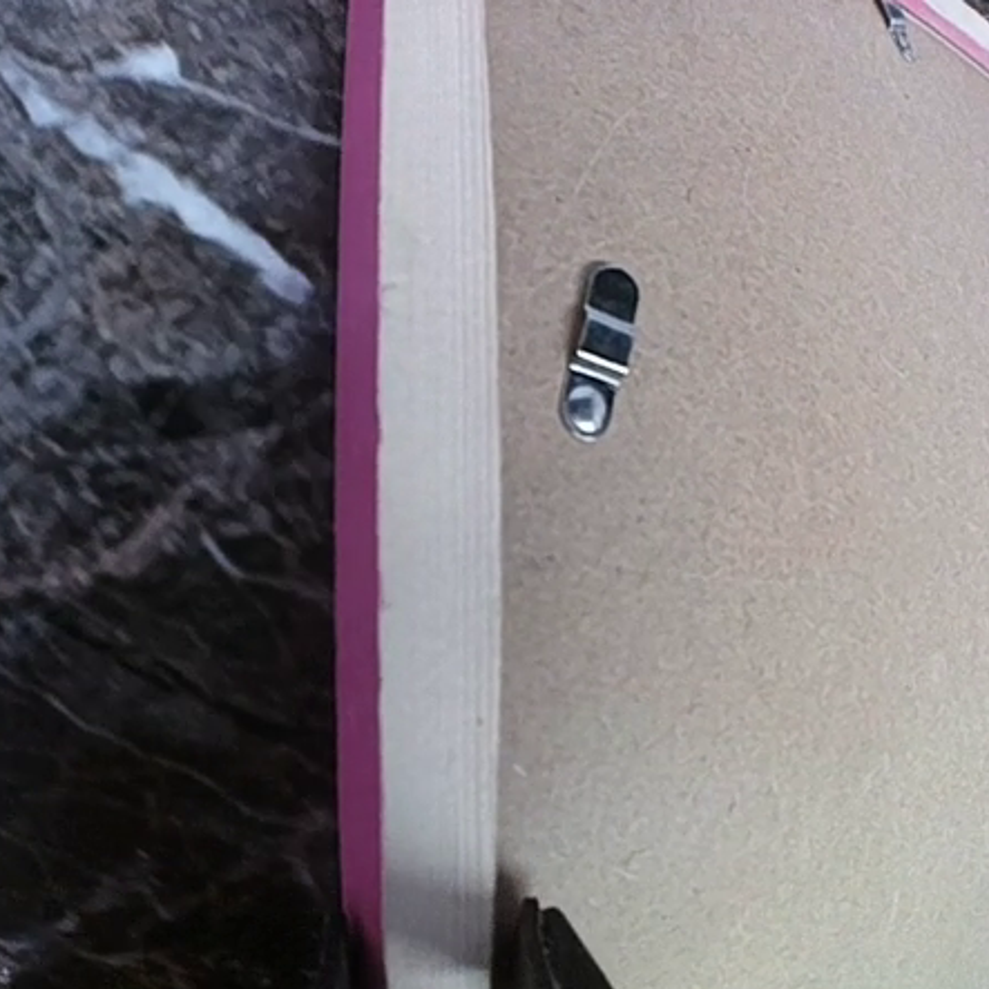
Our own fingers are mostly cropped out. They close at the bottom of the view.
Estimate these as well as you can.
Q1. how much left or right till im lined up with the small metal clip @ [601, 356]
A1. 24 mm to the right

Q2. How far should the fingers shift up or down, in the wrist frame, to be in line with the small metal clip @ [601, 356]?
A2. 68 mm up

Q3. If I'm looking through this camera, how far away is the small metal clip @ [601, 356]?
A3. About 106 mm

